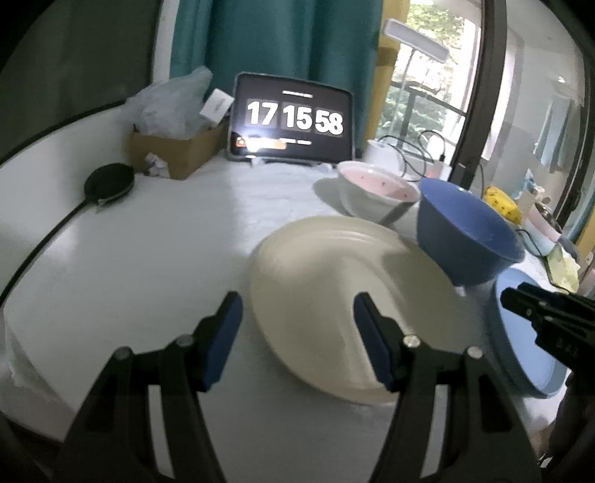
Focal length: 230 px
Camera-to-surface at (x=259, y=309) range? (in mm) It's 147 millimetres away.
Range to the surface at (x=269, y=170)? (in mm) Somewhere near 379 millimetres.
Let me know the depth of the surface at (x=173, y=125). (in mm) About 263 millimetres from the camera.
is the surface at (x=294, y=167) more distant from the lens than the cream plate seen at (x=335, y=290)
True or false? true
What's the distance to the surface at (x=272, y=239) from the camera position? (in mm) It's 199 millimetres away.
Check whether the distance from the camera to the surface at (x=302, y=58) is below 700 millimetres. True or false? true
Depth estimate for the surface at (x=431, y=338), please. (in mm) It's about 160 millimetres away.
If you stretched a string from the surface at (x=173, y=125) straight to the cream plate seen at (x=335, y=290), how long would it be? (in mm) Around 303 millimetres.
